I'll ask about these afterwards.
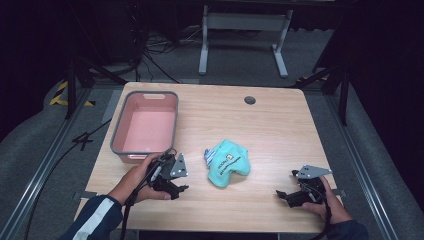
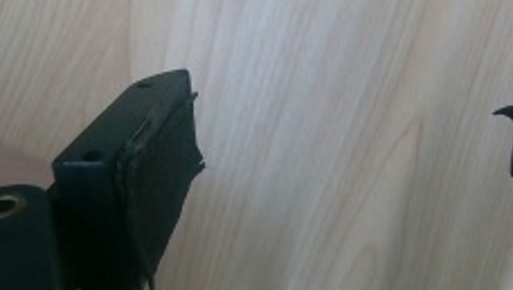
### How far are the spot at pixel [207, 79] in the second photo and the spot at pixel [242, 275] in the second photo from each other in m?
0.08 meters

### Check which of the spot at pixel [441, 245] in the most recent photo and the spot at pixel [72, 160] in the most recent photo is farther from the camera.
the spot at pixel [441, 245] in the most recent photo

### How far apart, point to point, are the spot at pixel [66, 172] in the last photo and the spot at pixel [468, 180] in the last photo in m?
0.13 meters

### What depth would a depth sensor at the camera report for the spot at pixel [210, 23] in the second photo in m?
0.20 meters

